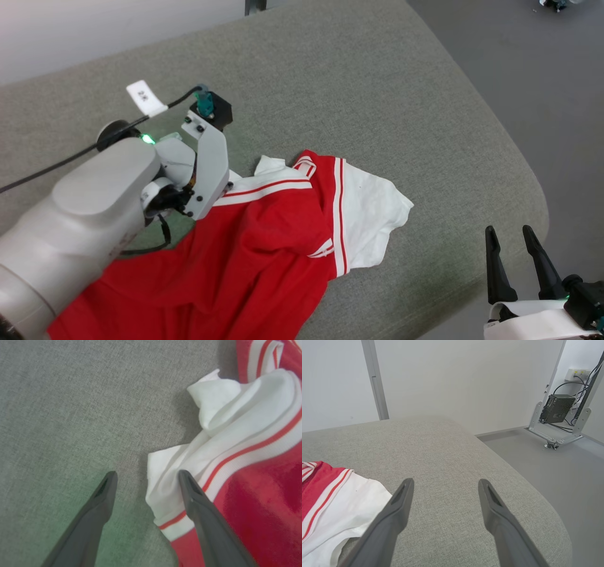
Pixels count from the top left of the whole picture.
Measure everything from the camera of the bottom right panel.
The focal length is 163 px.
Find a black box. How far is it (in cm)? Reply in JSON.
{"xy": [555, 406], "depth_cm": 114.7}
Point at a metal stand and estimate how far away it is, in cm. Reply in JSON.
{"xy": [558, 439], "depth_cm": 106.0}
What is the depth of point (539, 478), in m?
0.852
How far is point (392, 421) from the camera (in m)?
0.459
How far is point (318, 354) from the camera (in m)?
0.473
